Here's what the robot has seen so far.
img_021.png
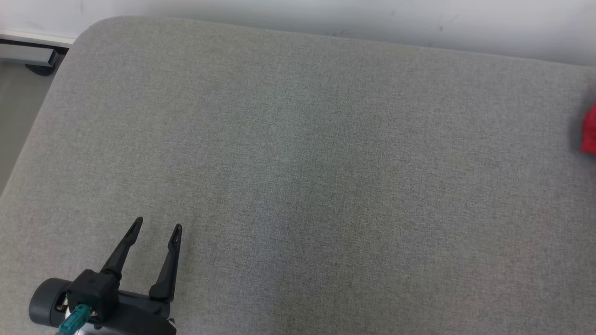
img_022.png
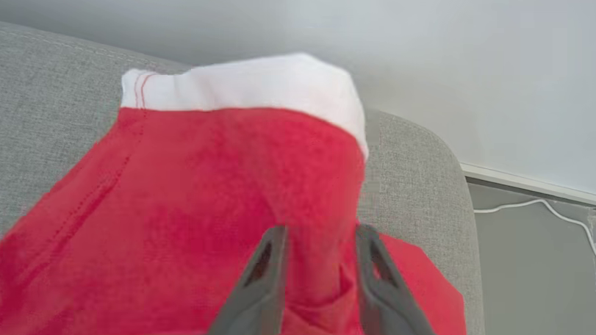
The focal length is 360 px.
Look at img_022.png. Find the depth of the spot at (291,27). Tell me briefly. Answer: It's 347 millimeters away.
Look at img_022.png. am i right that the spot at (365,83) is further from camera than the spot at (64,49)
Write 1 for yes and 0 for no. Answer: 1
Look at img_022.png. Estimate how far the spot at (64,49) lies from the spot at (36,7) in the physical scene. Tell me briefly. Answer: Straight line: 152 millimeters.
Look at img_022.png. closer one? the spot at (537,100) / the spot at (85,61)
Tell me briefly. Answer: Pretty sure it's the spot at (85,61).
